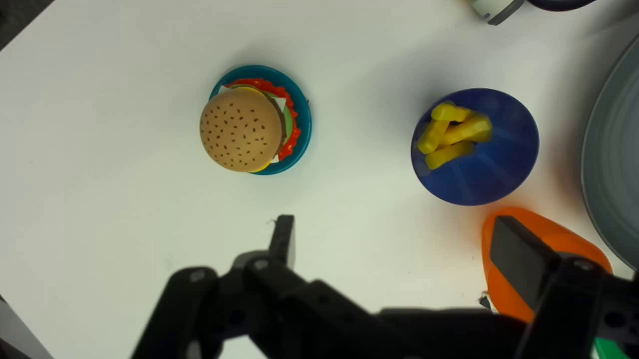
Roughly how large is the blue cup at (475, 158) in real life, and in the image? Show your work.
Physical size: about 8.4 cm
Endpoints: (475, 88), (475, 205)
Apparent size = 205 - 88 = 117 px
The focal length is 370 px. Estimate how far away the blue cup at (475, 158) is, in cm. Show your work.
Distance from the camera = focal length * physical size / apparent size = 370 * 8.4 / 117 = 26.6 cm
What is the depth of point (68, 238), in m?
0.430
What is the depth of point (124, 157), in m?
0.380
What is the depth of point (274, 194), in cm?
36.2
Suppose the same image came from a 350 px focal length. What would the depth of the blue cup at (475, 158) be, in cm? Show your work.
Distance from the camera = focal length * physical size / apparent size = 350 * 8.4 / 117 = 25.1 cm
